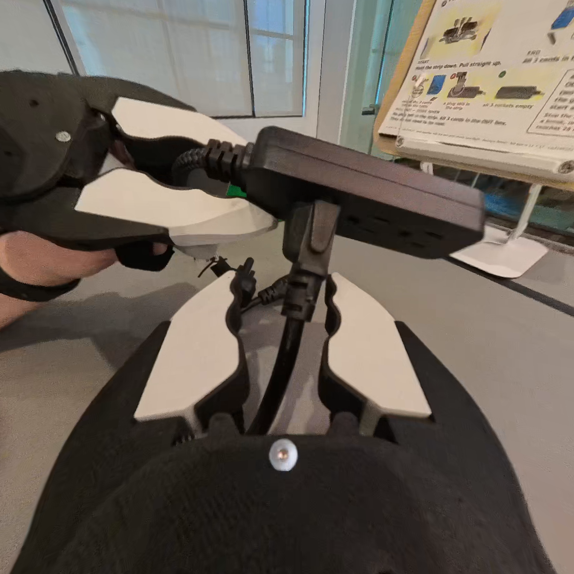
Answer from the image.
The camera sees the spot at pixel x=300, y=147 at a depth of 10.4 centimetres.
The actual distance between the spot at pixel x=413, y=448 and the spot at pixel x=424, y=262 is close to 36.3 centimetres.
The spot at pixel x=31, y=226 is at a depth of 10.3 centimetres.
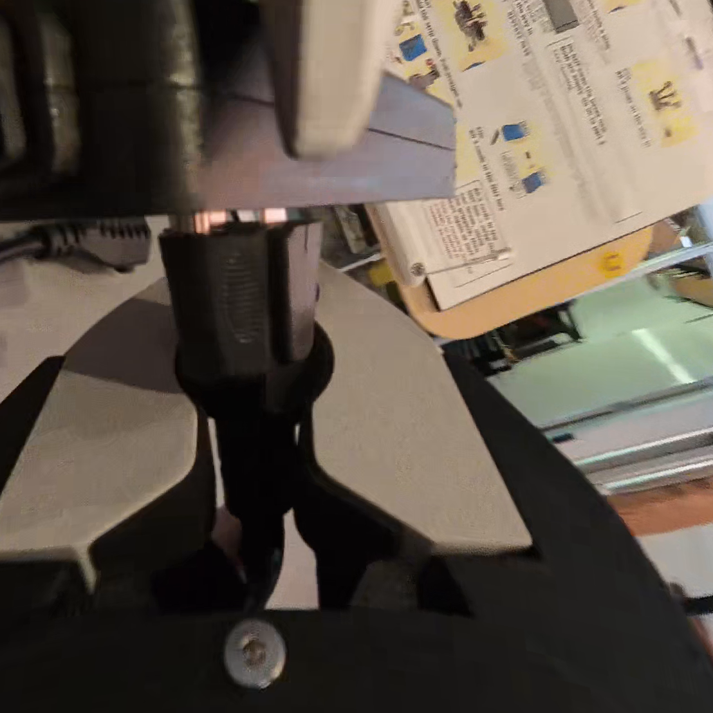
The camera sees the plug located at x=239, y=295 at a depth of 7.3 centimetres.
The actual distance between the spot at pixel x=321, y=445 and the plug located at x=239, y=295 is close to 2.5 centimetres.
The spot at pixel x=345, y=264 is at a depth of 56.4 centimetres.
